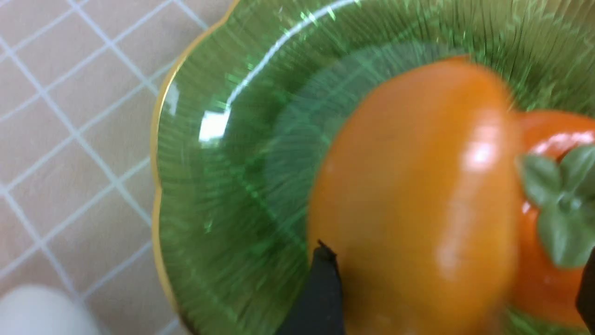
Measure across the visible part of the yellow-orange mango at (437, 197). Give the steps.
True size: about 5.6 cm
Edge pixels: (312, 197), (519, 197)
Apparent size = 519 - 312 = 207 px
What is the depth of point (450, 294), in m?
0.095
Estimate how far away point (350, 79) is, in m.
0.248
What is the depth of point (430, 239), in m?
0.097
